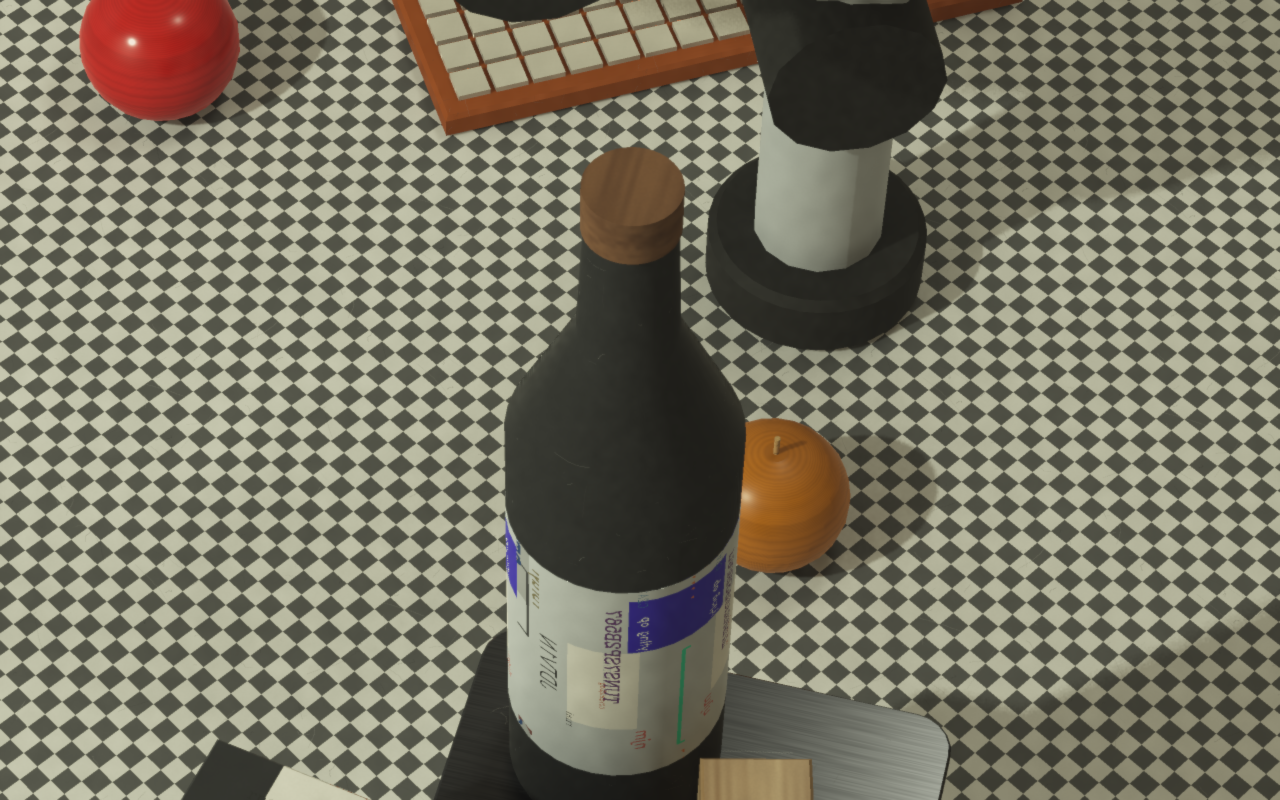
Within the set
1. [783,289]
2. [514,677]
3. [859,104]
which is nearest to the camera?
[514,677]

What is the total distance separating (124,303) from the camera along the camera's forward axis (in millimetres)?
1542

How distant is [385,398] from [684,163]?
0.199 m

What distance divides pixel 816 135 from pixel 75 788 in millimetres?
416

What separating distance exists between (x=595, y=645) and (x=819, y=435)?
0.382m

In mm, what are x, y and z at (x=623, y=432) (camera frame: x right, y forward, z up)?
(-5, 1004, -10)

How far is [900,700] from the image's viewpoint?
4.654ft

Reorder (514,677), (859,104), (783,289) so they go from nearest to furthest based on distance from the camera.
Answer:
1. (514,677)
2. (859,104)
3. (783,289)

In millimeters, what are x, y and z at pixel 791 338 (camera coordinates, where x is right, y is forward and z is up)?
(69, 1524, 28)

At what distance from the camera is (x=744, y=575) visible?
145.6 centimetres

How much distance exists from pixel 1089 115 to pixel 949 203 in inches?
3.64

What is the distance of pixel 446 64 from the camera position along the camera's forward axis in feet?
5.298

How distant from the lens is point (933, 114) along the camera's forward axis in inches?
63.98

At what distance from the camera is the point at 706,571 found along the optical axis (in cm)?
105.9

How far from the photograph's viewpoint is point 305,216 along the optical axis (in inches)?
62.06

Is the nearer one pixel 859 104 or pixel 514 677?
pixel 514 677

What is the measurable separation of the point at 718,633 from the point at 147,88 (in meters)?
0.578

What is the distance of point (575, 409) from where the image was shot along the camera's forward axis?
3.302ft

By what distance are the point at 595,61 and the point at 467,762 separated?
1.722 ft

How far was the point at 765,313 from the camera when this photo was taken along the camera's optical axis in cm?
151.8

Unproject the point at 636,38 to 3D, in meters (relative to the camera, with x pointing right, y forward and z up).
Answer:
(-0.002, 1.632, 0.177)

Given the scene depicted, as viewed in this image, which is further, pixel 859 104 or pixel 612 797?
pixel 859 104
